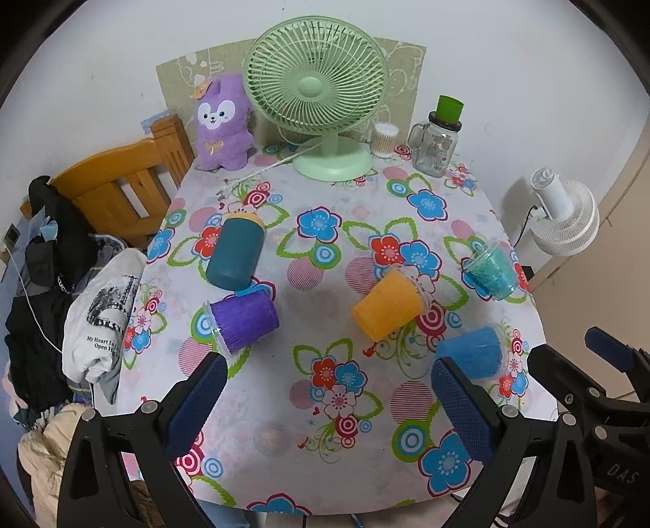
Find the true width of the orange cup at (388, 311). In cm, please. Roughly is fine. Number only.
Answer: 8
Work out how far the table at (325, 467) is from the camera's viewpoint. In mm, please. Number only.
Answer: 239
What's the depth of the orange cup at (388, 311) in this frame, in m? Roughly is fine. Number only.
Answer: 0.29
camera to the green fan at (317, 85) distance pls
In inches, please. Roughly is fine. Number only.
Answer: 10
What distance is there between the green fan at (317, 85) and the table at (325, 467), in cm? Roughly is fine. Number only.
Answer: 49
